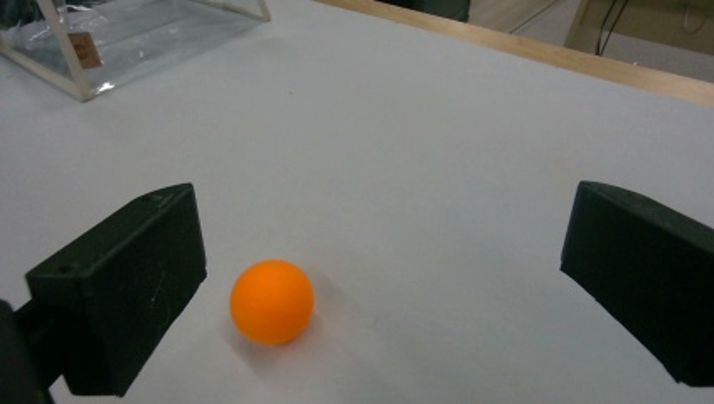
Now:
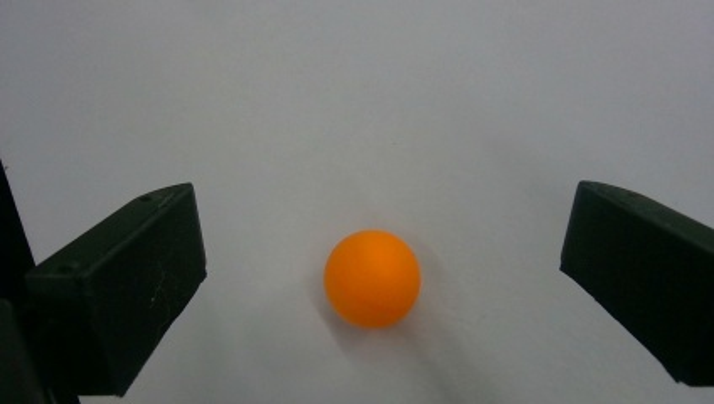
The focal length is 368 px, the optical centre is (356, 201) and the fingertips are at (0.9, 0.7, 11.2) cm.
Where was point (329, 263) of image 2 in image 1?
[233, 291]
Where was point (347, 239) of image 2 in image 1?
[248, 269]
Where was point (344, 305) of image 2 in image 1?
[249, 324]
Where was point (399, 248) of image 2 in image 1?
[293, 270]
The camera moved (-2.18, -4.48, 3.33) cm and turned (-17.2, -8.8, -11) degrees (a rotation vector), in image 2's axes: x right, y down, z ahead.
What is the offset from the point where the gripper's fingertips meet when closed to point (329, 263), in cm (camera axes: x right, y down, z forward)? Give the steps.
Same point in image 1: (233, 291)
Lens distortion: small
With the camera's turn undone = (233, 291) rotated by (17.2, 8.8, 11) degrees = (291, 160)
Shift in y = 160 − 263 = -103 px
Pixels from centre = 160 − 201 = -41 px
Depth = (focal length × move down − pixels from centre × move ahead) ÷ shift = (368 × (-4.48) − (-41) × 3.33) ÷ (-103) = (-1648.64 − (-136.53)) ÷ (-103) = -1512.11 ÷ (-103) = 14.7 cm
Right of the camera = (x − centre x) × depth ÷ focal length = (329 − 356) × 14.7 ÷ 368 = -1.1 cm
Down from the camera = (y − centre y) × depth ÷ focal length = (263 − 201) × 14.7 ÷ 368 = 2.5 cm
From the fingertips = (right, down, depth) − fingertips = (-1.1, 2.5, 14.7) − (0.9, 0.7, 11.2) = (-2.0, 1.8, 3.5) cm
Would closing now pinch that exact spot? no
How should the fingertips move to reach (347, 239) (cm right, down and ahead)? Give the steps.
Same point in image 1: (248, 269)
Lens distortion: small
With the camera's turn undone = (248, 269) rotated by (17.2, 8.8, 11) degrees = (307, 142)
Shift in y = 142 − 239 = -97 px
Pixels from centre = 142 − 201 = -59 px
Depth = (focal length × move down − pixels from centre × move ahead) ÷ shift = (368 × (-4.48) − (-59) × 3.33) ÷ (-97) = (-1648.64 − (-196.47)) ÷ (-97) = -1452.17 ÷ (-97) = 15.0 cm
Right of the camera = (x − centre x) × depth ÷ focal length = (347 − 356) × 15.0 ÷ 368 = -0.4 cm
Down from the camera = (y − centre y) × depth ÷ focal length = (239 − 201) × 15.0 ÷ 368 = 1.5 cm
From the fingertips = (right, down, depth) − fingertips = (-0.4, 1.5, 15.0) − (0.9, 0.7, 11.2) = (-1.3, 0.8, 3.8) cm
Would closing now pinch that exact spot? no
